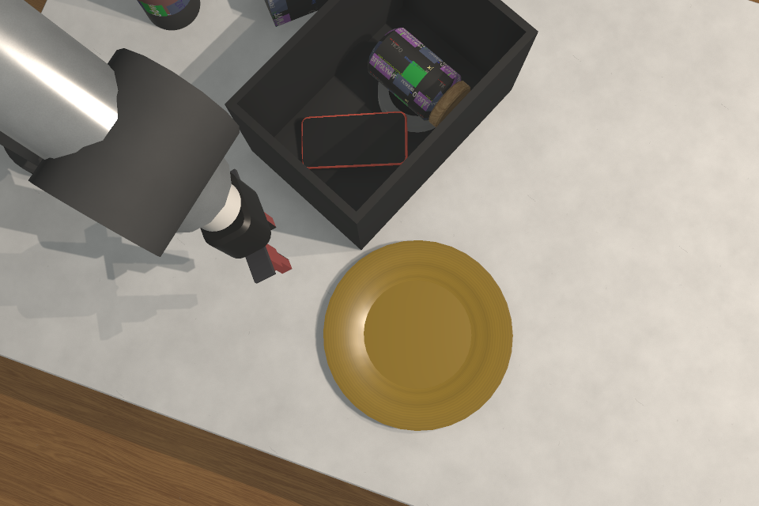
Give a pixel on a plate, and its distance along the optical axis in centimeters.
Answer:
(417, 335), 91.3 centimeters

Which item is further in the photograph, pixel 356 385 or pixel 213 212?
pixel 356 385

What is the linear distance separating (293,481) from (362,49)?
991 millimetres

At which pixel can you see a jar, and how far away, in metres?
(417, 76), 0.871 metres

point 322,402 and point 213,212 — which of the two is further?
point 322,402

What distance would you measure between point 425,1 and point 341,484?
1.060 metres

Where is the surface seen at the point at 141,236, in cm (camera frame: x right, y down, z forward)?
(-16.4, -1.2, 49.2)

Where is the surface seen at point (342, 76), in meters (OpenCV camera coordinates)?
(-0.050, -0.240, 0.972)

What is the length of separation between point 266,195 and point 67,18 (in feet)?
1.243

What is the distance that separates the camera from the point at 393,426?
88.4 cm

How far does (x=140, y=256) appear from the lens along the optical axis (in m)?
0.935

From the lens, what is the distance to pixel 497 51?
2.921ft

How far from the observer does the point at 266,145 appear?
31.66 inches

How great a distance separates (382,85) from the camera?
37.16 inches

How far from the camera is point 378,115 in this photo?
3.020 ft

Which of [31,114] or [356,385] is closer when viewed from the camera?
[31,114]

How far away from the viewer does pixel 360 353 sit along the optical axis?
0.907 metres

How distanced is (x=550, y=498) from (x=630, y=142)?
1.557ft

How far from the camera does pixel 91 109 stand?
470mm
